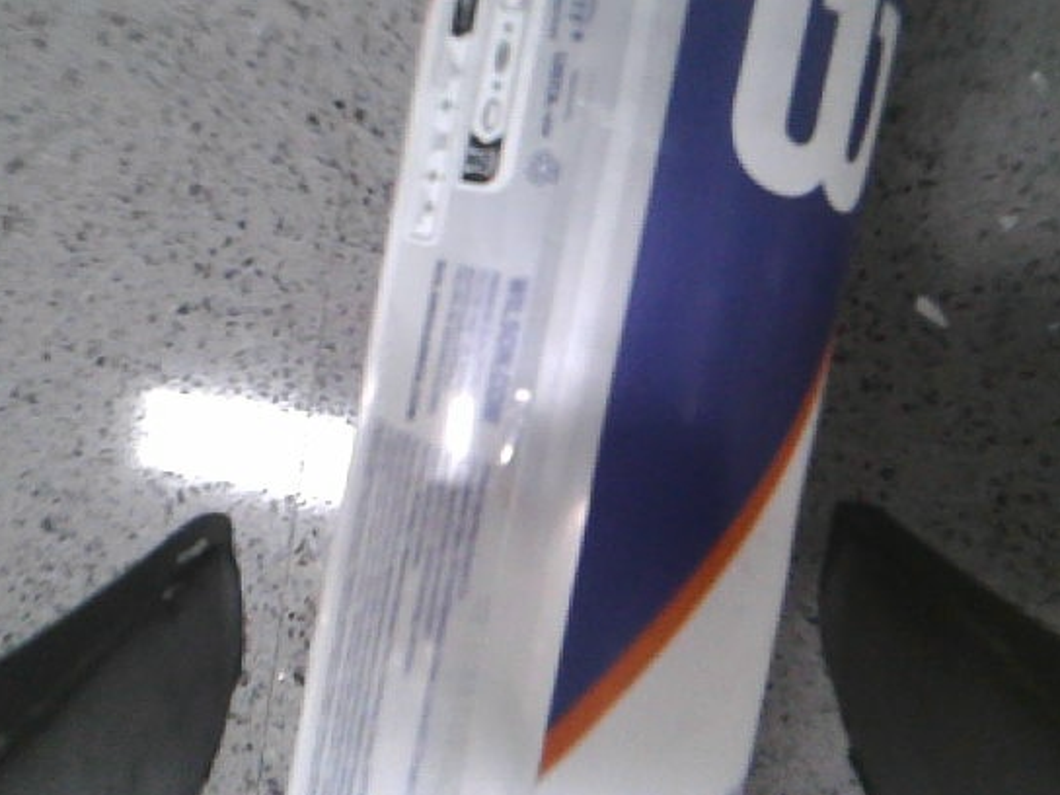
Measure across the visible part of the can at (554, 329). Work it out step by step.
Physical size ≈ 6.2 cm
Endpoints: (380, 292), (822, 387)
Size in pixels = √((822 − 380)² + (387 − 292)²) = 452 px
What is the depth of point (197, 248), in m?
0.21
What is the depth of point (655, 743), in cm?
12.2
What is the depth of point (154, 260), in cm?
21.0
